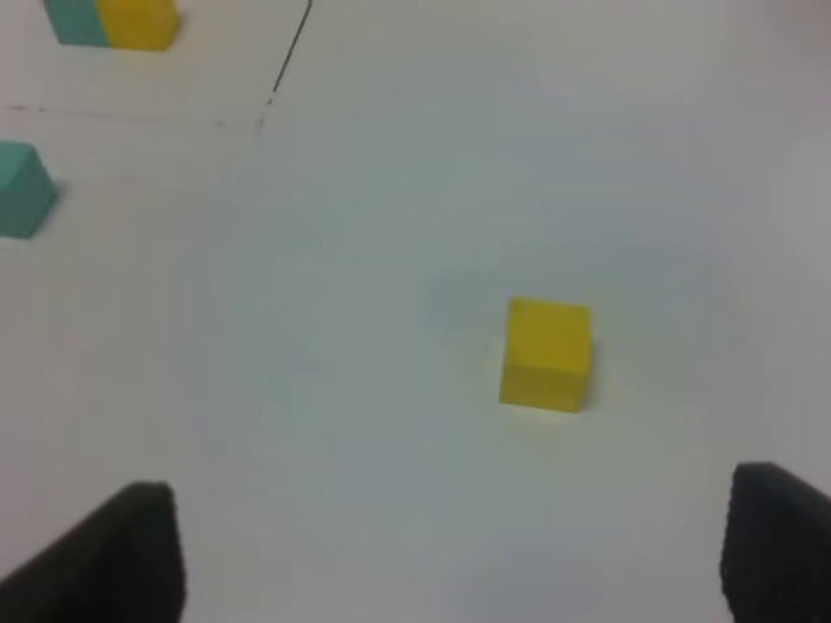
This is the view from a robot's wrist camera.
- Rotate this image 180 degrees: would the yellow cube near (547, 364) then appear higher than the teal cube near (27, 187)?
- yes
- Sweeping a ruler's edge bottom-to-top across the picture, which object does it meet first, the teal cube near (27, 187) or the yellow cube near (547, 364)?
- the yellow cube
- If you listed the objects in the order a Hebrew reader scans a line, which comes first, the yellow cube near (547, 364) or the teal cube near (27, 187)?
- the yellow cube
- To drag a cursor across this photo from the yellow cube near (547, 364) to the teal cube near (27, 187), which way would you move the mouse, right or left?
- left
